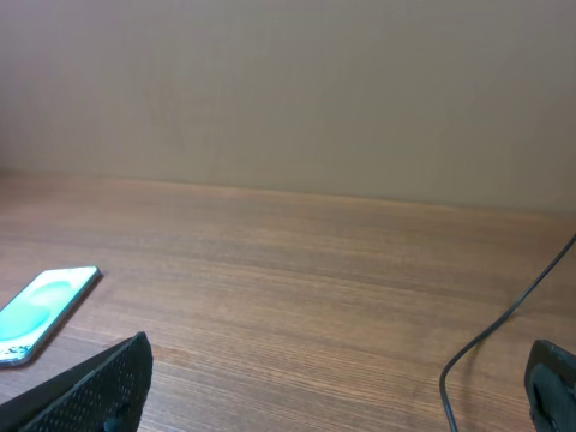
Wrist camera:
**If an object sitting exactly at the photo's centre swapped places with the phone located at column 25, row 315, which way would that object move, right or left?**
Left

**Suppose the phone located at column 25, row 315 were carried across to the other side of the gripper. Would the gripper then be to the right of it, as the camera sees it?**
No

